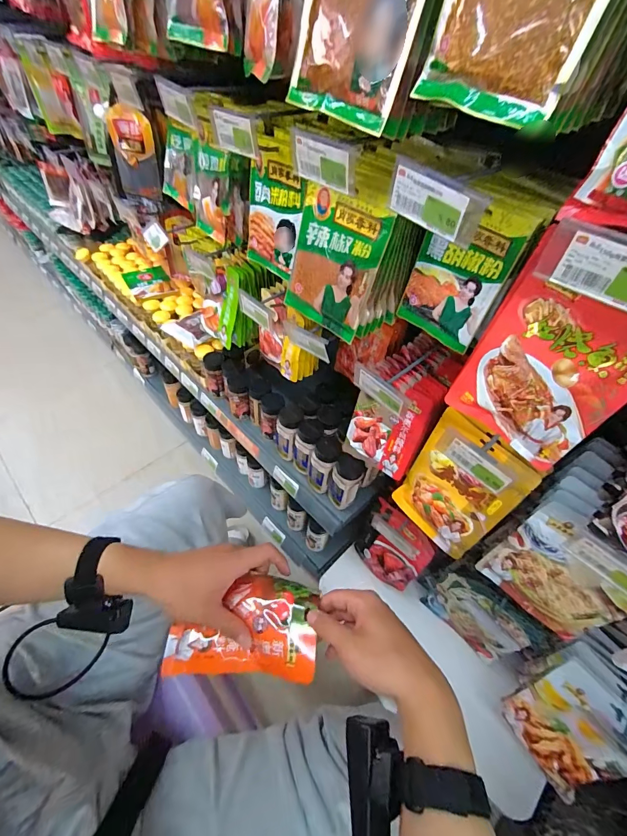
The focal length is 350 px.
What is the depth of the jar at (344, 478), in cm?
75.7
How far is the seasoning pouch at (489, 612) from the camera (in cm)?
74.7
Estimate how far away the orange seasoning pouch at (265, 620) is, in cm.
39.9
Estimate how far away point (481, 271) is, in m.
0.447
